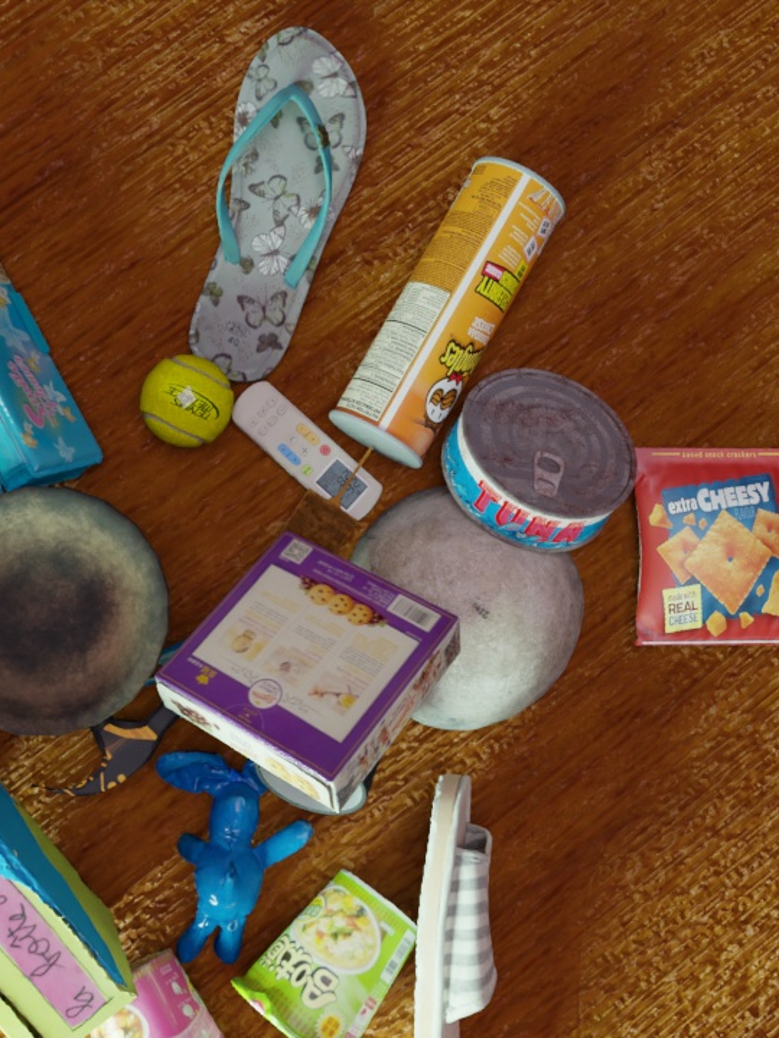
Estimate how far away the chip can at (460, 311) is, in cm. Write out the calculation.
Edge pixels: (531, 170), (370, 449)
True span across the line of sight ≈ 23.0 cm
Apparent span = √((531 − 370)² + (449 − 170)²) = 322 px
Focal length ≈ 1320 px
Distance from the camera = focal length × true span / apparent span = 1320 × 23.0 / 322 = 94.3 cm
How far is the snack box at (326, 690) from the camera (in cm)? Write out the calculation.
Edge pixels: (379, 576), (251, 761)
True span across the line of sight ≈ 14.6 cm
Apparent span = √((379 − 251)² + (761 − 576)²) = 225 px
Distance from the camera = focal length × true span / apparent span = 1320 × 14.6 / 225 = 85.7 cm
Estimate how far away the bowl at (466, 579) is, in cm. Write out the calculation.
Edge pixels: (422, 490), (510, 718)
True span across the line of sight ≈ 17.3 cm
Apparent span = √((510 − 422)² + (718 − 490)²) = 244 px
Distance from the camera = focal length × true span / apparent span = 1320 × 17.3 / 244 = 93.6 cm
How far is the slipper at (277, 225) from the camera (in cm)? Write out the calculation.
Edge pixels: (319, 33), (236, 380)
True span across the line of sight ≈ 25.9 cm
Apparent span = √((319 − 236)² + (380 − 33)²) = 357 px
Distance from the camera = focal length × true span / apparent span = 1320 × 25.9 / 357 = 95.8 cm
